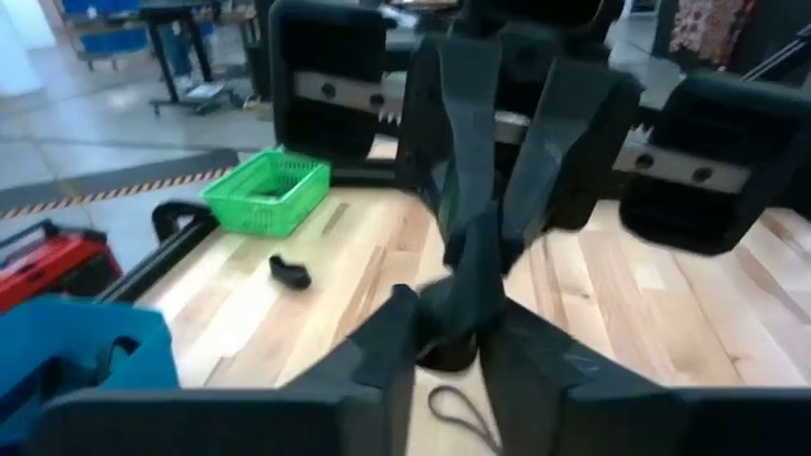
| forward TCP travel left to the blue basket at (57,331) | 175mm |
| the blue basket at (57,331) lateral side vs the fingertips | Left |
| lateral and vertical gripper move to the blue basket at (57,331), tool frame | 286mm left; 126mm down |
